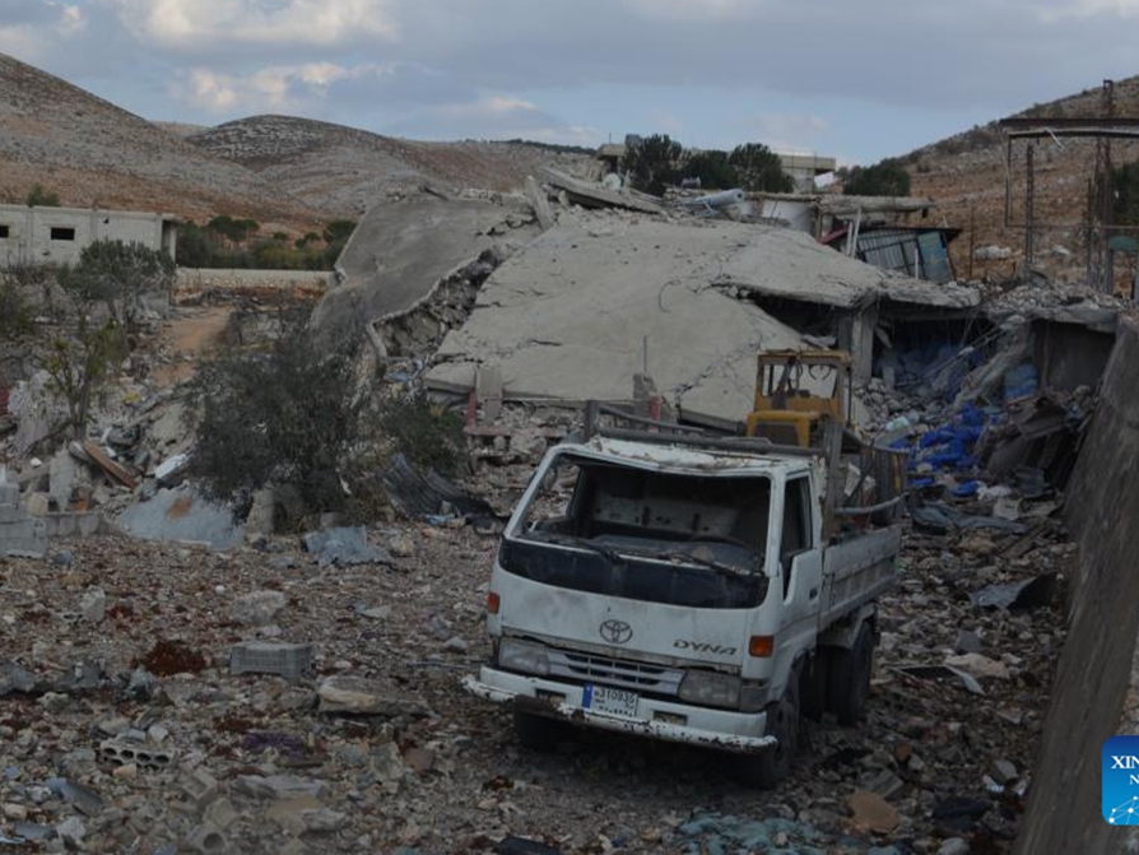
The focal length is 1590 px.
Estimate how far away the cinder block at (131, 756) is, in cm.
751.2
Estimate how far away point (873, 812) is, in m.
7.305
